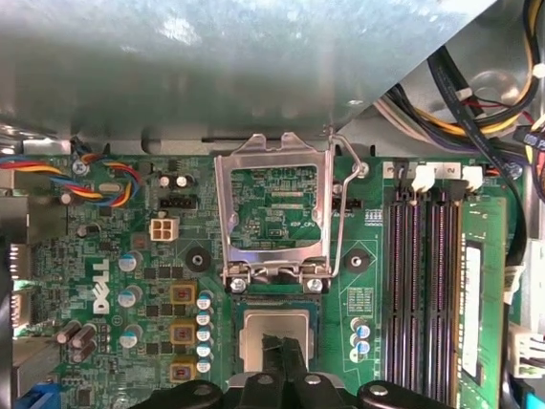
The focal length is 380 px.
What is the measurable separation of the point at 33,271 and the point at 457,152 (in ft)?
0.676

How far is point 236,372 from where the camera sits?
0.577 feet

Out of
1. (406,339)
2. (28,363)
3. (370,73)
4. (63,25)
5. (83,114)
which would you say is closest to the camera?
(63,25)

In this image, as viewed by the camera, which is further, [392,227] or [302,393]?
[392,227]

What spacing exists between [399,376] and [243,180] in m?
0.117

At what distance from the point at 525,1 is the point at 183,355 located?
231 mm

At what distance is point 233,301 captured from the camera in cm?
17.6

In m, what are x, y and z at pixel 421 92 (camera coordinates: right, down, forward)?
(0.074, -0.056, 0.189)

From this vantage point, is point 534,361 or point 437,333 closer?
point 534,361

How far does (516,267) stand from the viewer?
6.33 inches

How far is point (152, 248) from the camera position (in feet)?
0.581

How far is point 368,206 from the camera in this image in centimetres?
18.0

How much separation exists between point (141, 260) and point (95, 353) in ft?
0.166

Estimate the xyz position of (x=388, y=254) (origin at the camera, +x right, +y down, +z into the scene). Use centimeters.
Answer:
(5.4, 2.3, 17.7)

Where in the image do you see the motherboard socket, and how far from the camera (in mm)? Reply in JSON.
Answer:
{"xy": [237, 343], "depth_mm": 175}

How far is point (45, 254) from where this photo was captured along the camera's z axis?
17.6 centimetres

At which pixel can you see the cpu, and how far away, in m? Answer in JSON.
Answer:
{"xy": [262, 327], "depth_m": 0.173}

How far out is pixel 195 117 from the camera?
0.133 meters

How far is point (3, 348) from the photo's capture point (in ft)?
0.412
